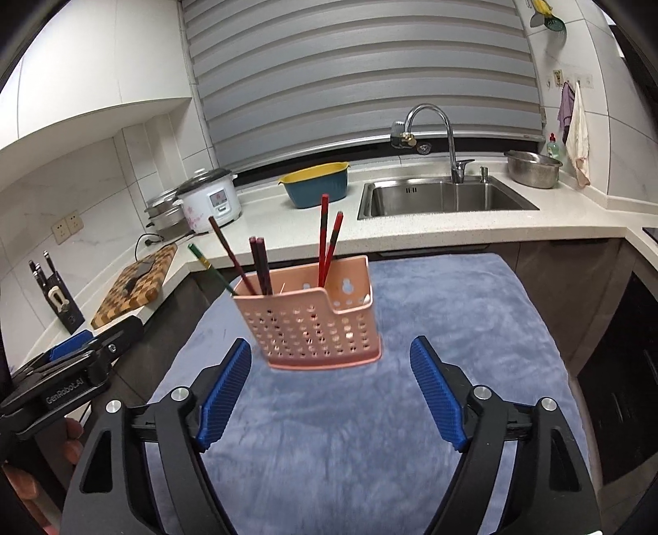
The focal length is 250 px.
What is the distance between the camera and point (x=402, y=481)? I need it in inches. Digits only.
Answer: 7.9
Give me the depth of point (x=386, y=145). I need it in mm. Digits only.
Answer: 1034
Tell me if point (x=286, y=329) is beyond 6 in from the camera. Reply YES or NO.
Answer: YES.
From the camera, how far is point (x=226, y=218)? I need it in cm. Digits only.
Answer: 94.4
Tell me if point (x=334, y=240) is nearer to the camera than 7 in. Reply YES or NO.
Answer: NO.
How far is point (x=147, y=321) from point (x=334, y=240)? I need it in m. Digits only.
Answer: 0.613
